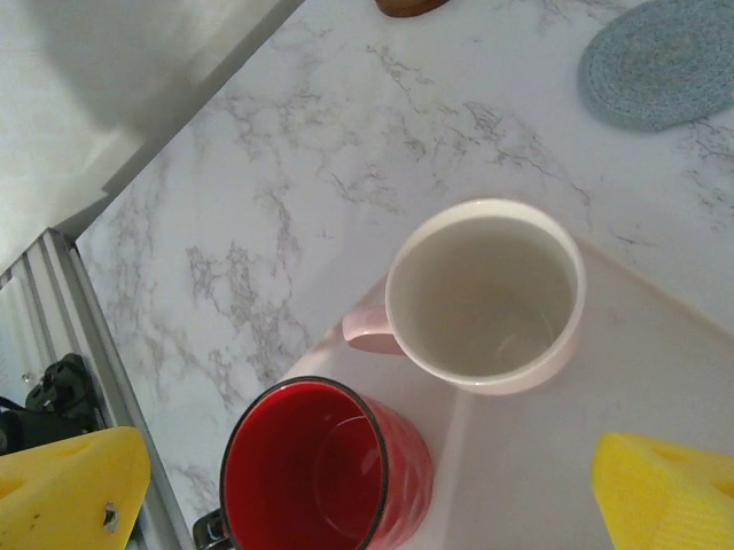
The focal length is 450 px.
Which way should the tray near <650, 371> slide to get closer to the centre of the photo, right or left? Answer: left
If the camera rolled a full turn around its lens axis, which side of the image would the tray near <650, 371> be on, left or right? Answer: right
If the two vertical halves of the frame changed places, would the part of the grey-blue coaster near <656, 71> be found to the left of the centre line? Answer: yes
